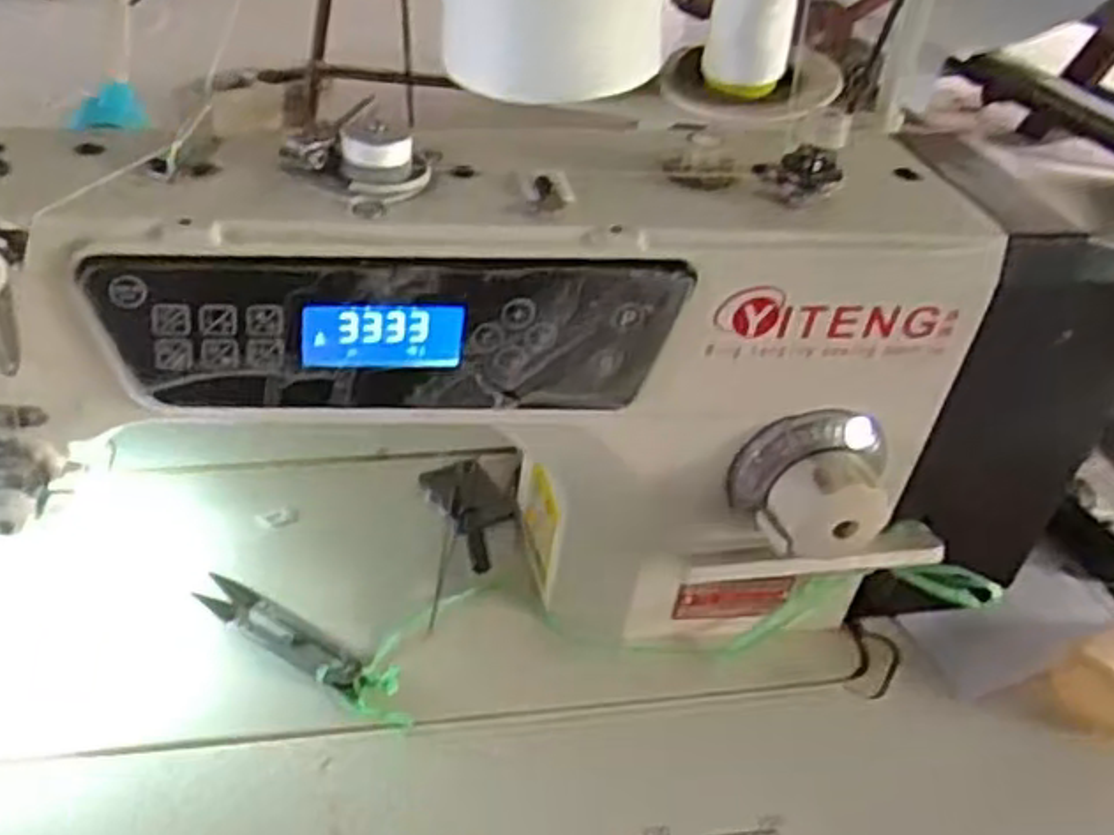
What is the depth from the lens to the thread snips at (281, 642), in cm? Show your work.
Edge pixels: (210, 578), (365, 678)
Physical span across the view ≈ 8.5 cm
Apparent span = sqrt((365 - 210)^2 + (678 - 578)^2) = 184 px
Focal length ≈ 1060 px
Distance from the camera = focal length * physical span / apparent span = 1060 * 8.5 / 184 = 49.0 cm
